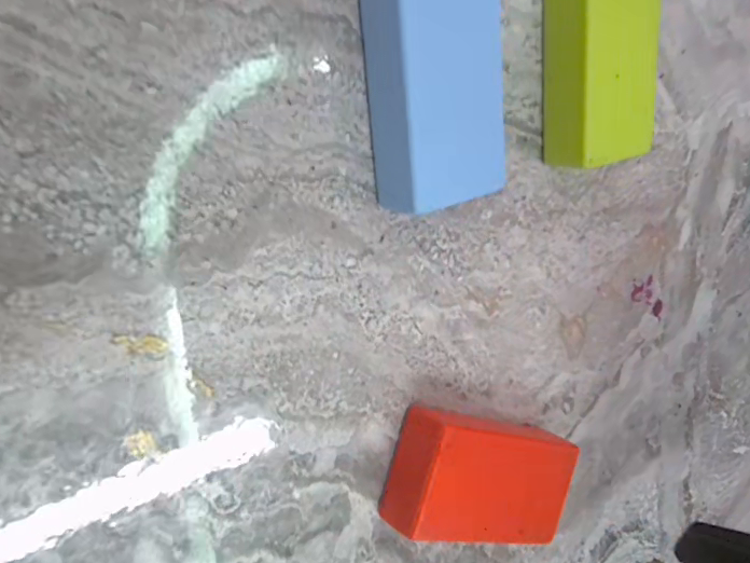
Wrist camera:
Edge to edge, the red block spans 32 mm.
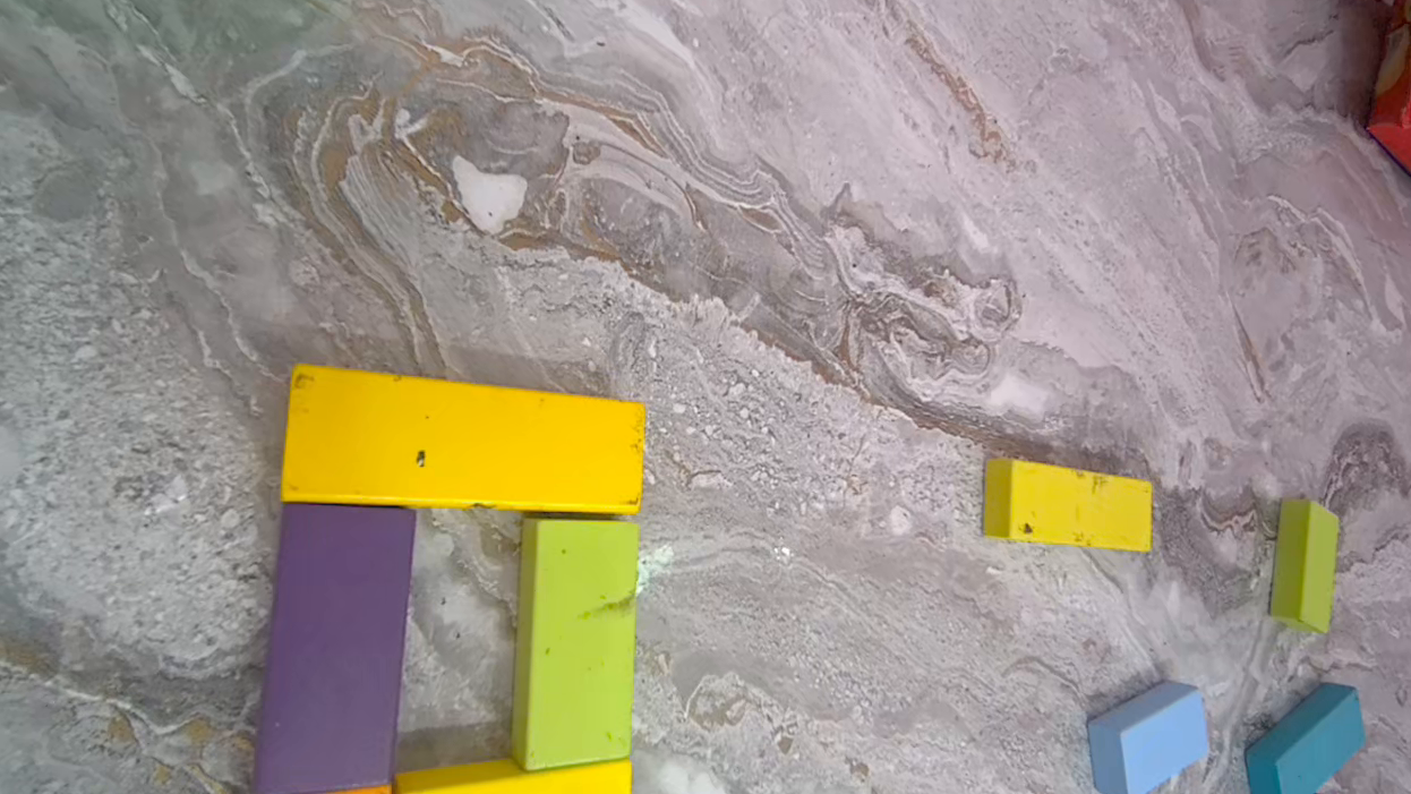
Edge to edge, the lime green block at [579, 556] spans 32 mm.
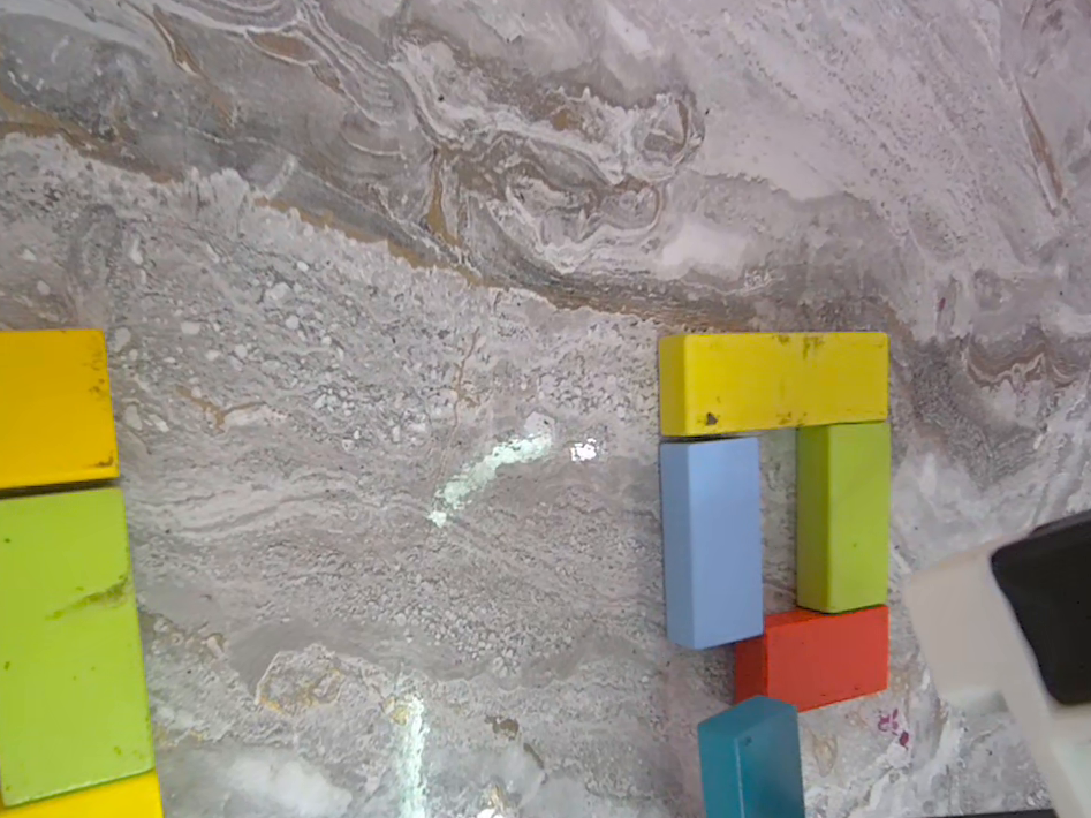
Edge to edge, the blue block at [713, 469] spans 33 mm.
